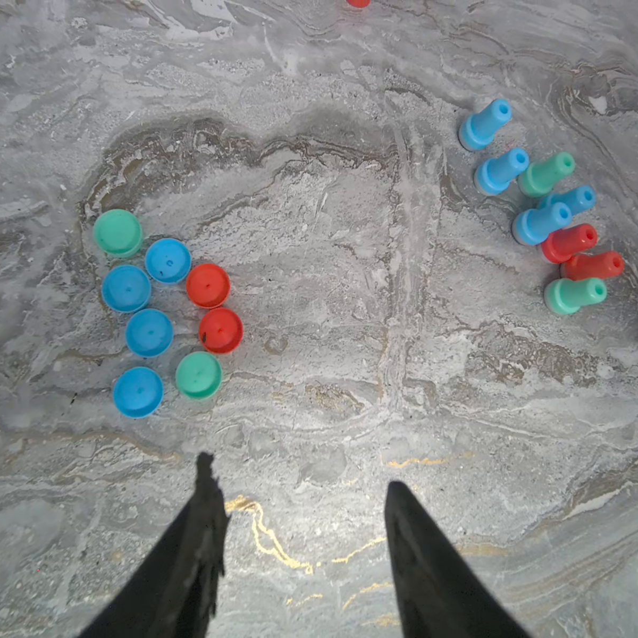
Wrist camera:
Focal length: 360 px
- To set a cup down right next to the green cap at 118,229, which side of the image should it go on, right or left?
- Left
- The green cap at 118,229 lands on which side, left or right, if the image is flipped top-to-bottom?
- Left
